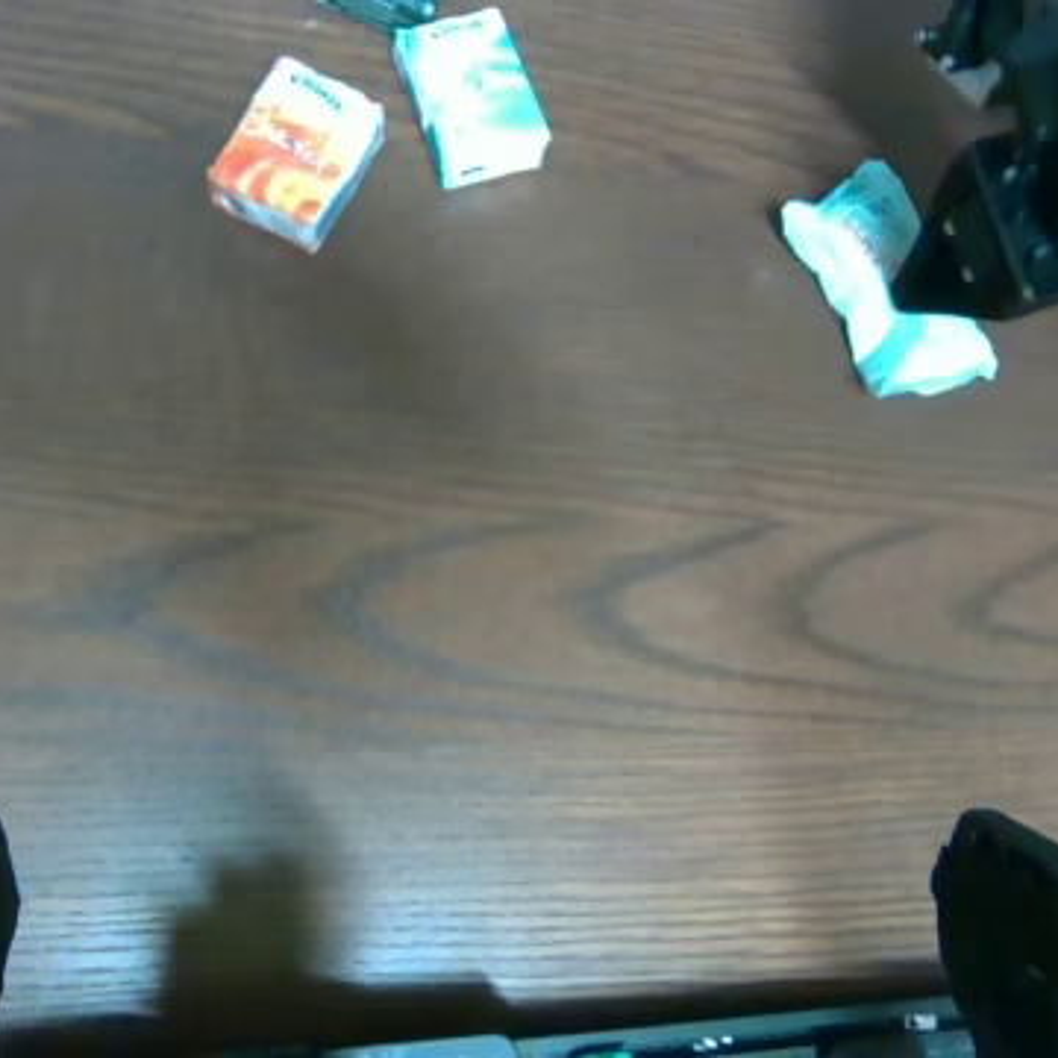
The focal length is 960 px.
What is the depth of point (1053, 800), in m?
0.450
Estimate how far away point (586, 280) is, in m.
0.460
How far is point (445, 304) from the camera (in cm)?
44.5
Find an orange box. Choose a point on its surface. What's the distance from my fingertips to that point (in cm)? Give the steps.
Where the fingertips would meet: pixel (454, 869), depth ≈ 9.5 cm
Orange box: pixel (292, 163), depth ≈ 41.4 cm
Forward = object depth - fingertip depth = 41.4 - 9.5 = 31.9 cm
Right of the fingertips ≈ -7.4 cm
Down from the fingertips ≈ -19.4 cm
Distance = √(forward² + right² + down²) = √(31.9² + (-7.4)² + (-19.4)²) = 38.1 cm
